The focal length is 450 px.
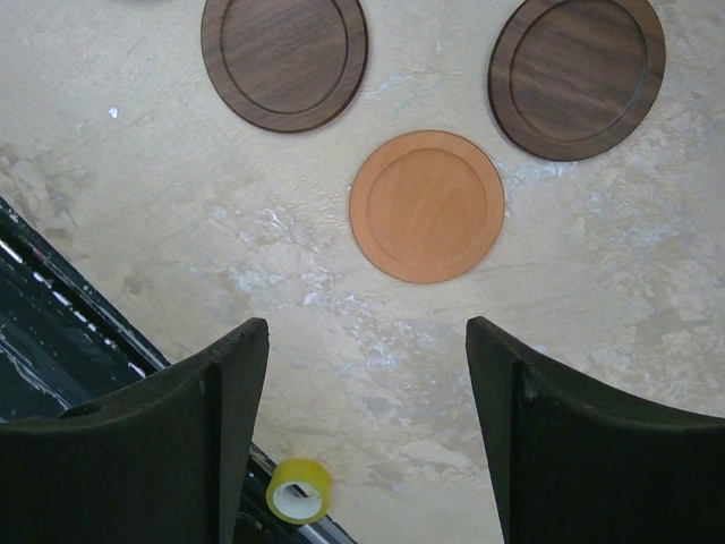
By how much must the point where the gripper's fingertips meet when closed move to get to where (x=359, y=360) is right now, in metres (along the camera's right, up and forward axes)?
(-0.006, -0.041, 0.153)

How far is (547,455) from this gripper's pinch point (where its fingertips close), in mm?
78

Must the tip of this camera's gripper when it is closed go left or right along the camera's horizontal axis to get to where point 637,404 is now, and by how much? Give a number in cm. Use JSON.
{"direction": "right", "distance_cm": 4.7}

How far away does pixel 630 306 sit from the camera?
0.28 m

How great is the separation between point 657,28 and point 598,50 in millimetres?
29

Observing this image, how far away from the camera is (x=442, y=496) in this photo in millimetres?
339

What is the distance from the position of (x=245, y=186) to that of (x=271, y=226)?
28 millimetres

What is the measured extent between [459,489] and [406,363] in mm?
116

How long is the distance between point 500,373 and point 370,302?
18.0 centimetres

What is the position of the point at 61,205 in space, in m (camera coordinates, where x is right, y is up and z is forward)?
(-0.196, 0.046, 0.279)

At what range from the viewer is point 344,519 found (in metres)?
0.35

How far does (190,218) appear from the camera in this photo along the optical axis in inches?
10.89

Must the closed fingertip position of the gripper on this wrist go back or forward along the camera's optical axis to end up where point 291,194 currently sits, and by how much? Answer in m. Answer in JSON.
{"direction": "forward", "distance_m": 0.118}

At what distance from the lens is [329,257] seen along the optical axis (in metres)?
0.28

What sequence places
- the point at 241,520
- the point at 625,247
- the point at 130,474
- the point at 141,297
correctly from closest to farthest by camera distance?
1. the point at 130,474
2. the point at 625,247
3. the point at 141,297
4. the point at 241,520

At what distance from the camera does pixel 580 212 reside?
0.856ft

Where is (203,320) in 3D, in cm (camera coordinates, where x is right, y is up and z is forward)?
(-11.3, -2.9, 30.0)

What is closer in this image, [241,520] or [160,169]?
[160,169]

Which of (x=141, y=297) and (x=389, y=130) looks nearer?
(x=389, y=130)

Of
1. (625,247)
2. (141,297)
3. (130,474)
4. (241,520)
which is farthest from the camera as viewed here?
(241,520)

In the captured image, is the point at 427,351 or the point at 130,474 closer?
the point at 130,474

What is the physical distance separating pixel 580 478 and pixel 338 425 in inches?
10.64

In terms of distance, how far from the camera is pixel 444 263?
271 mm

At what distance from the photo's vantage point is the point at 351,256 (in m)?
0.28

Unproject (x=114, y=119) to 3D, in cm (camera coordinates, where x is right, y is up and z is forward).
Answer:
(-15.0, 9.3, 25.9)

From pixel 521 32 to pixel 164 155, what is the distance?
0.694 feet

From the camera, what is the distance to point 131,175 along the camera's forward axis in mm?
270
